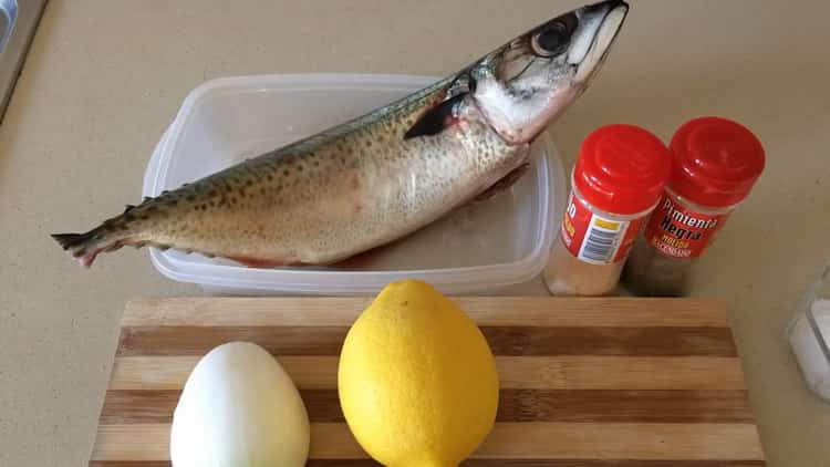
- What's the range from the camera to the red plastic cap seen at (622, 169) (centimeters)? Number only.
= 52.5
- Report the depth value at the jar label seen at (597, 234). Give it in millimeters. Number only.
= 553
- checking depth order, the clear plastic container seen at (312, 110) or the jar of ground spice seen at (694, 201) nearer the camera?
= jar of ground spice
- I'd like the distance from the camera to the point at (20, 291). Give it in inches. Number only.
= 24.5
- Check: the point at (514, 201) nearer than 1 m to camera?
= Yes.
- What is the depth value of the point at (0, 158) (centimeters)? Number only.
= 67.9
